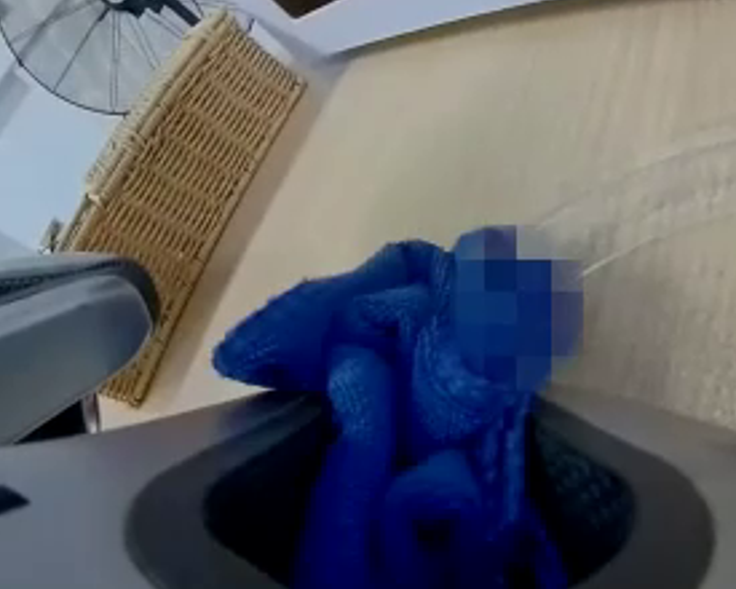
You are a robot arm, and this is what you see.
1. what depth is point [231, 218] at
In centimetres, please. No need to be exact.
It's 31 centimetres away.
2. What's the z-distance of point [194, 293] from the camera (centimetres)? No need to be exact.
It's about 31 centimetres away.
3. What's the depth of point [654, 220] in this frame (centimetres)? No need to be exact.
The depth is 10 centimetres.
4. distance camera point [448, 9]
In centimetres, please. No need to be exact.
Approximately 18 centimetres.
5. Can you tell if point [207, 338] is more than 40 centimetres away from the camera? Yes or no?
no
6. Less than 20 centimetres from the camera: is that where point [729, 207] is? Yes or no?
yes
